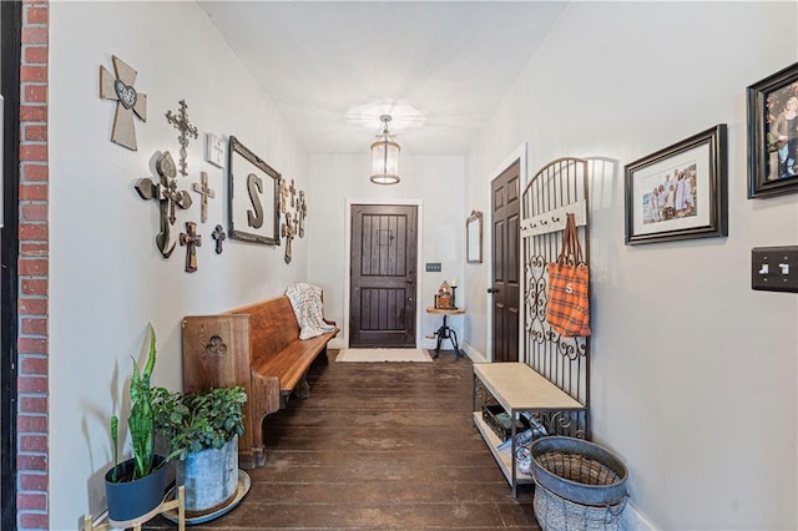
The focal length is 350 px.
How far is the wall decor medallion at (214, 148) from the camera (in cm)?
213.4
